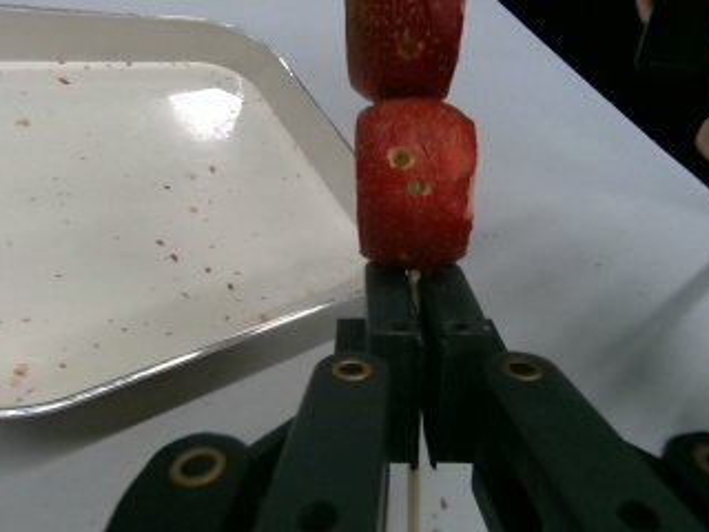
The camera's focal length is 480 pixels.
<question>To reach the shallow white rectangular tray at (x=122, y=227), does the red cored fruit at (x=415, y=136) need to go left or right, judging by the image?</question>
<answer>left</answer>
<question>Is the red cored fruit at (x=415, y=136) narrow enough for fingers limited to a 2 in opening? Reply YES or NO.</question>
<answer>YES</answer>
<question>The red cored fruit at (x=415, y=136) is where the shallow white rectangular tray at (x=122, y=227) needs to go. Does it have to move closer to the camera or farther from the camera?</question>
<answer>closer</answer>
